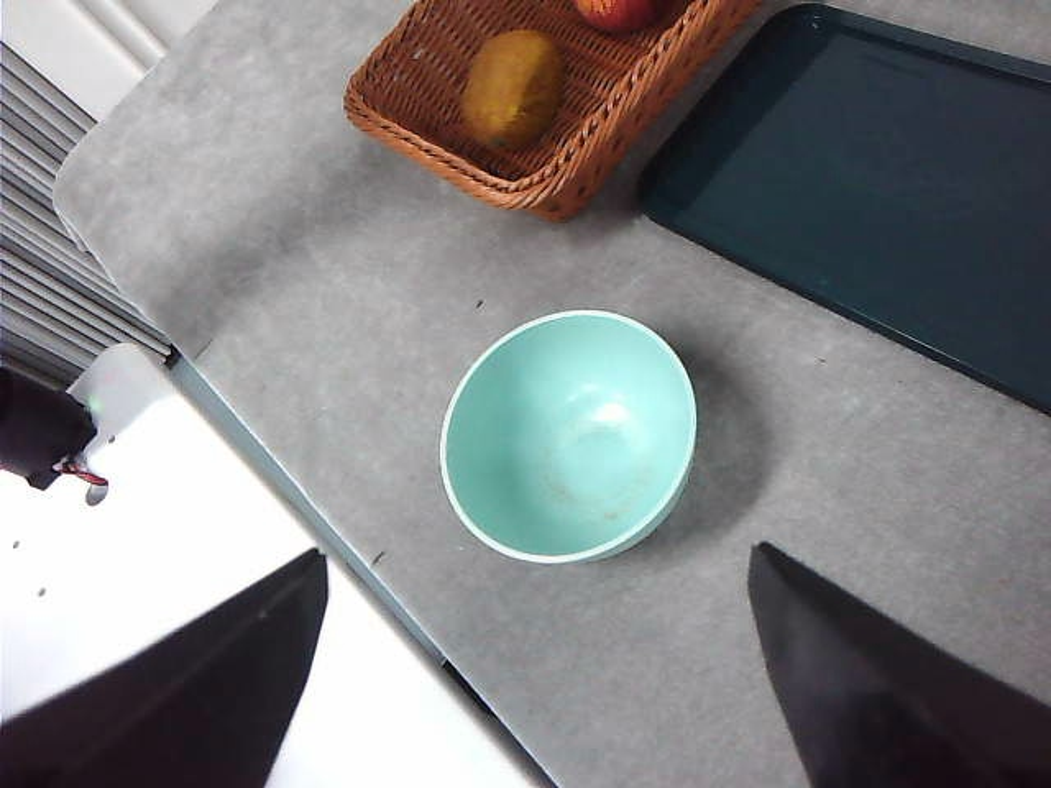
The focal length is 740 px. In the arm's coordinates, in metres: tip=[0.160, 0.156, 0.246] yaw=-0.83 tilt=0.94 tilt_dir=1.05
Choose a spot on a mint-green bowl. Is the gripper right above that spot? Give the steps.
Mint-green bowl: at (570, 434)
Where the gripper would land: (749, 713)
Offset right in the image ≈ -0.070 m
Offset up in the image ≈ 0.132 m
Image right, in the arm's axes = (cos(yaw), sin(yaw)) = (cos(-0.83), sin(-0.83)) = (0.675, -0.738)
Image up, in the arm's axes = (-sin(yaw), cos(yaw)) = (0.738, 0.675)
Move = offset right · image right + offset up · image up = -0.070 · (0.675, -0.738) + 0.132 · (0.738, 0.675) = (0.050, 0.141) m
Goal = tip + move = (0.160, 0.156) + (0.050, 0.141) = (0.210, 0.297) m
Distance to move = √(0.050² + 0.141²) = 0.150 m
Lined up (within 0.02 m)? 0.150 ≥ 0.02, so no
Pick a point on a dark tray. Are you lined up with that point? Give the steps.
Dark tray: at (871, 197)
Where the gripper would land: (749, 713)
Offset right in the image ≈ 0.093 m
Offset up in the image ≈ 0.236 m
Image right, in the arm's axes = (cos(yaw), sin(yaw)) = (cos(-0.83), sin(-0.83)) = (0.675, -0.738)
Image up, in the arm's axes = (-sin(yaw), cos(yaw)) = (0.738, 0.675)
Move = offset right · image right + offset up · image up = 0.093 · (0.675, -0.738) + 0.236 · (0.738, 0.675) = (0.237, 0.091) m
Goal = tip + move = (0.160, 0.156) + (0.237, 0.091) = (0.397, 0.247) m
Distance to move = √(0.237² + 0.091²) = 0.254 m
Lined up (within 0.02 m)? 0.254 ≥ 0.02, so no
